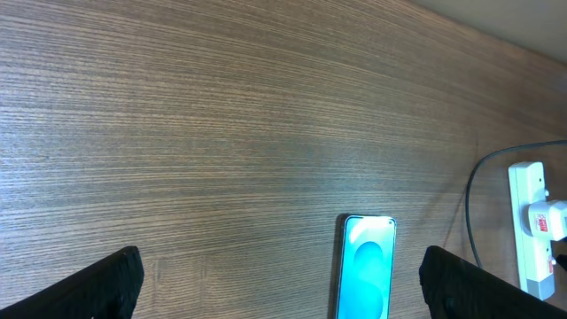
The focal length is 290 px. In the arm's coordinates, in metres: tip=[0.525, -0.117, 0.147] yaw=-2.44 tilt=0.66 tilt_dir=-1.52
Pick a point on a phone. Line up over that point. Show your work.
Phone: at (368, 230)
Spot straight below the gripper: (201, 210)
Gap right in the image ~ 0.174 m
Gap up in the image ~ -0.028 m
Image right, in the arm's axes = (cos(yaw), sin(yaw)) = (cos(-2.44), sin(-2.44)) = (-0.764, -0.645)
Image up, in the arm's axes = (-sin(yaw), cos(yaw)) = (0.645, -0.764)
Move = gap right * image right + gap up * image up = 0.174 * (-0.764, -0.645) + (-0.028) * (0.645, -0.764) = (-0.151, -0.091) m
New position = tip + move = (0.525, -0.117) + (-0.151, -0.091) = (0.374, -0.208) m
Length of the move = sqrt((-0.151)**2 + (-0.091)**2) = 0.176 m
Lined up already (within 0.02 m)? 0.176 >= 0.02, so no
